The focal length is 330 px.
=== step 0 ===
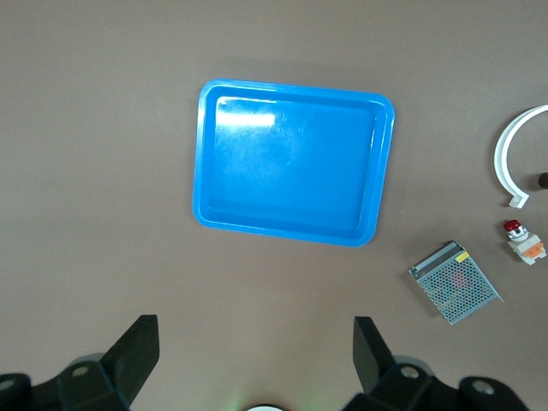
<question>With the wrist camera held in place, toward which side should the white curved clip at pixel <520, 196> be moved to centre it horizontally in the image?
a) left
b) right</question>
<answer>a)</answer>
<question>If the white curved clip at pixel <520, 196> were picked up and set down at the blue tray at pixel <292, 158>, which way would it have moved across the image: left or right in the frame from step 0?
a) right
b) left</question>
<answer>b)</answer>
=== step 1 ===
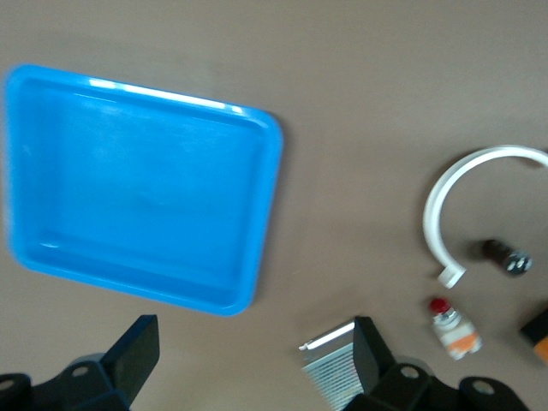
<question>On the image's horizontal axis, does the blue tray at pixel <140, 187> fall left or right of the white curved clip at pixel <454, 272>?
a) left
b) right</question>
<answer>a)</answer>
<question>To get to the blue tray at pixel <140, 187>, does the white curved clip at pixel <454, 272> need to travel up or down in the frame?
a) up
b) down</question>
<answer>a)</answer>
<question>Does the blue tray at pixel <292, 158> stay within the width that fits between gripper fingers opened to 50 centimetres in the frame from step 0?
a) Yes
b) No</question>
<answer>a)</answer>
